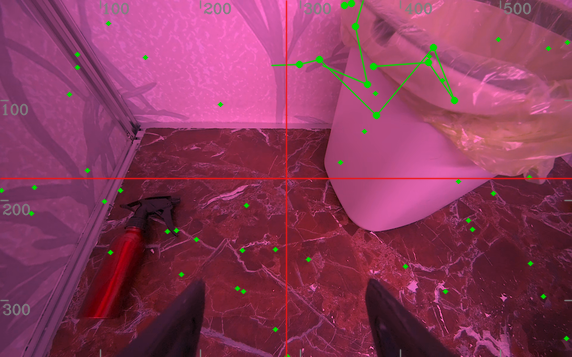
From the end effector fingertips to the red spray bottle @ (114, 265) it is 32.6 cm.
